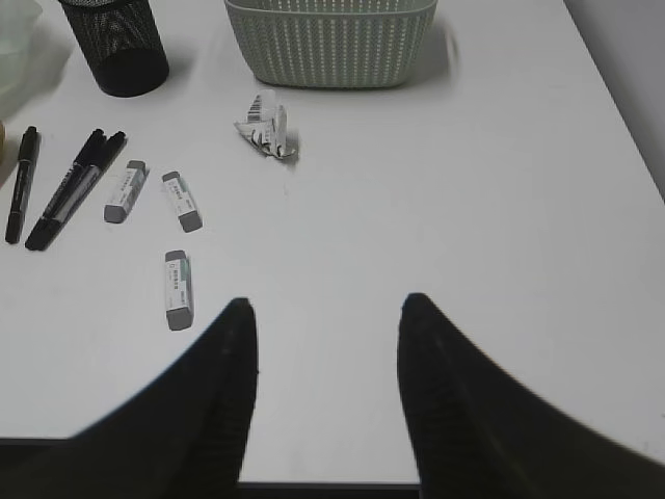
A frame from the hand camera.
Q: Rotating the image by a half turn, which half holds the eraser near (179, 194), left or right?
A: Right
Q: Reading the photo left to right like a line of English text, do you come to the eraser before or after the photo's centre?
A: Before
